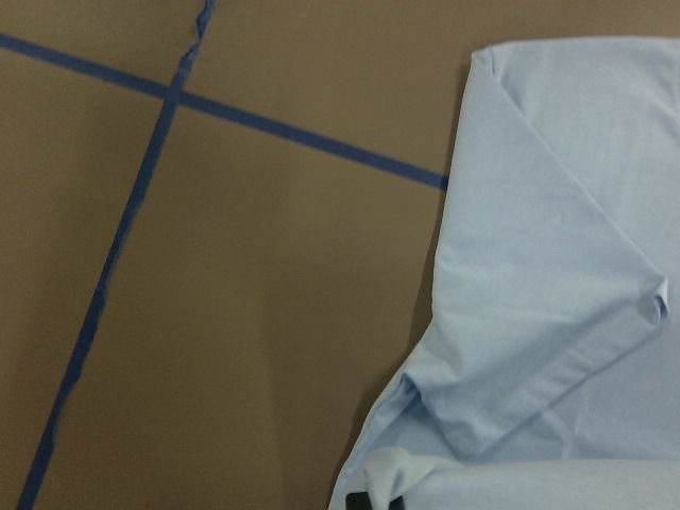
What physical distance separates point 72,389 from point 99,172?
142 mm

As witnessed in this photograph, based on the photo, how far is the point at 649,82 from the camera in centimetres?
35.1

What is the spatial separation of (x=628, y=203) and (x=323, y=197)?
8.27 inches

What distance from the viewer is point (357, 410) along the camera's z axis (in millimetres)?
320

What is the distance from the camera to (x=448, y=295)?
31.9 cm

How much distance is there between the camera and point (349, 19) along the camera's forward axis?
0.35 meters

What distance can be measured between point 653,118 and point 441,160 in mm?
156

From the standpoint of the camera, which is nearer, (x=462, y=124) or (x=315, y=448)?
(x=315, y=448)

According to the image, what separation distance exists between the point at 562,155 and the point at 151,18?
0.30 m

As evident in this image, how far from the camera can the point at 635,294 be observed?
0.33m

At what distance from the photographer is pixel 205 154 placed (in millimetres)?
335

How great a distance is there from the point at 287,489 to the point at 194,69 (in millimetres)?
286

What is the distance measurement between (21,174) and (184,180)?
10.6 centimetres

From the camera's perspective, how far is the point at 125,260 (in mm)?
325

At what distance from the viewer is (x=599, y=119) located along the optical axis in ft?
1.14

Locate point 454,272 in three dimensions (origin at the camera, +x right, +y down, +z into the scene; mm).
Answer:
(74, 9, 321)

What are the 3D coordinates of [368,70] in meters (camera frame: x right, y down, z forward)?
(0.019, -0.131, 0.346)

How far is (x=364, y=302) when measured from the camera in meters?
0.33

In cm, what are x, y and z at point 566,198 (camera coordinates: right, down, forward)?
(15.5, -4.1, 33.8)

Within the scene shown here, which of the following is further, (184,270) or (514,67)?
(514,67)

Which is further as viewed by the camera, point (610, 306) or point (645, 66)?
point (645, 66)
